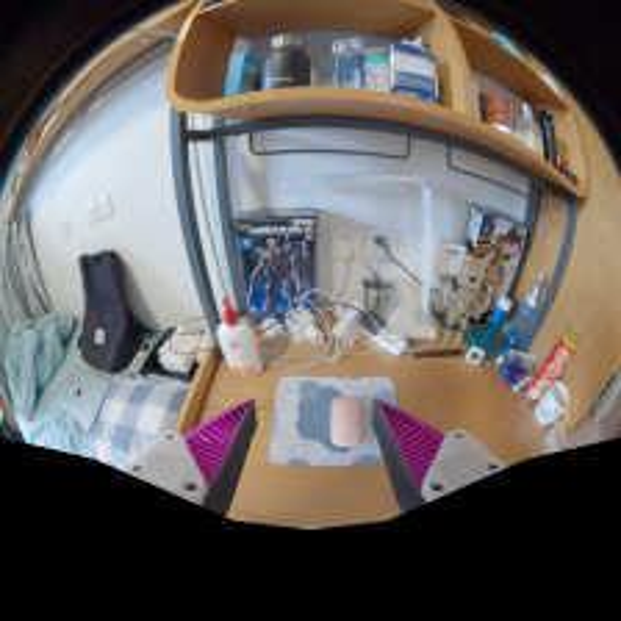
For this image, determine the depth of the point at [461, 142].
34.5 cm.
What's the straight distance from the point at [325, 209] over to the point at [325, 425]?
56.3 cm.
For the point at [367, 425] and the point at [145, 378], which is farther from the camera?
The point at [145, 378].
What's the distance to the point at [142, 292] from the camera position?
85.9 cm.
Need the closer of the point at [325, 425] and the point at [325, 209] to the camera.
The point at [325, 425].
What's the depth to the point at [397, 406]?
53.4 cm.
